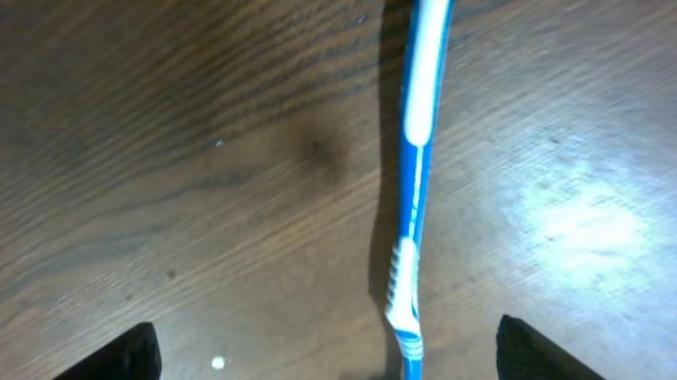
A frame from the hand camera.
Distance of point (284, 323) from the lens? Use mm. 161 millimetres
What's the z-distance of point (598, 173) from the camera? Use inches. 5.5 inches
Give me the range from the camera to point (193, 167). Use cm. 13.5 centimetres
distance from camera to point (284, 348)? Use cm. 16.6 centimetres
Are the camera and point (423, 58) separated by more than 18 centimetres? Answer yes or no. No
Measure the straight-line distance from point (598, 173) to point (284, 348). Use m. 0.128 metres
